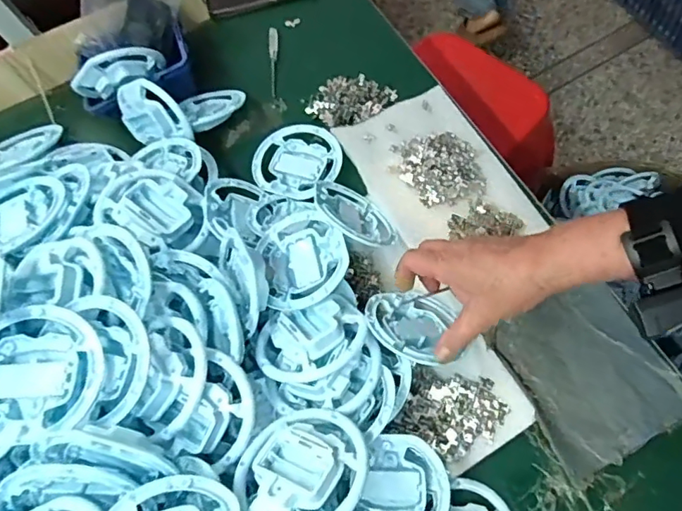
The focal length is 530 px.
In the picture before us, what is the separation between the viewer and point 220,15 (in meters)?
0.842

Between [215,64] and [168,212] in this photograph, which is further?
[215,64]

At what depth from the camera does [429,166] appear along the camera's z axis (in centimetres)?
63.8

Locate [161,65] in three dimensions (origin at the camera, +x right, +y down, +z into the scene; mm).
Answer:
(-220, -242, 723)

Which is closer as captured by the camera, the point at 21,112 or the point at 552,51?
the point at 21,112

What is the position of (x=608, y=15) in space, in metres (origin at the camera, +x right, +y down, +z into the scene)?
(0.968, -0.877, 1.763)

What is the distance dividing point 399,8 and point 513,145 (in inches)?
51.75

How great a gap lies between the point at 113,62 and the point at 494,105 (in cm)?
62.8

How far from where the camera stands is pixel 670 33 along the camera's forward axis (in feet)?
5.201

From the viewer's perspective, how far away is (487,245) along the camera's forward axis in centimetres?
44.2

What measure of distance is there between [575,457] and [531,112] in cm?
68.3

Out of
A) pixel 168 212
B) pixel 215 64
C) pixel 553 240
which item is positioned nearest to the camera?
pixel 553 240

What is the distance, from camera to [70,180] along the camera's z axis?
62.7 cm

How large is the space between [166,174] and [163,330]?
19.3cm

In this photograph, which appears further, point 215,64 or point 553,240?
point 215,64

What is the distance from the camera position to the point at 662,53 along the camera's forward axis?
64.33 inches

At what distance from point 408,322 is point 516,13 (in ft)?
5.596

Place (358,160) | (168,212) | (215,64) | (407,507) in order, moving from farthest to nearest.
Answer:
1. (215,64)
2. (358,160)
3. (168,212)
4. (407,507)

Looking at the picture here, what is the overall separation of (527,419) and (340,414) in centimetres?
18.1

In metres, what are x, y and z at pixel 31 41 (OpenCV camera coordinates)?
(-0.393, -0.281, 0.773)

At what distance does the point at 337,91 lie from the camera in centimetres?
72.3

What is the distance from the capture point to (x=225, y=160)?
2.398 feet

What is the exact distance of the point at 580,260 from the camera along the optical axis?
1.251 feet
